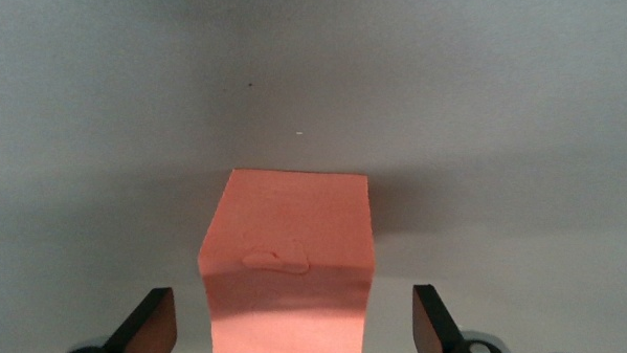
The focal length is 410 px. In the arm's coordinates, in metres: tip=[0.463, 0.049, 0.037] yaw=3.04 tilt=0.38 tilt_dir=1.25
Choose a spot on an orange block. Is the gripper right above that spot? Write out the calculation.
Orange block: pixel (289, 263)
Where the gripper would land: (295, 296)
Gap right in the image ≈ 0.000 m
Gap up in the image ≈ 0.028 m
Image right, in the arm's axes = (cos(yaw), sin(yaw)) = (cos(3.04), sin(3.04)) = (-0.995, 0.101)
Image up, in the arm's axes = (-sin(yaw), cos(yaw)) = (-0.101, -0.995)
Move = gap right × image right + gap up × image up = 0.000 × (-0.995, 0.101) + 0.028 × (-0.101, -0.995) = (-0.003, -0.028) m
Goal = tip + move = (0.463, 0.049) + (-0.003, -0.028) = (0.460, 0.021) m
Length of the move = √((-0.003)² + (-0.028)²) = 0.028 m
Lined up (within 0.02 m)? 0.028 ≥ 0.02, so no
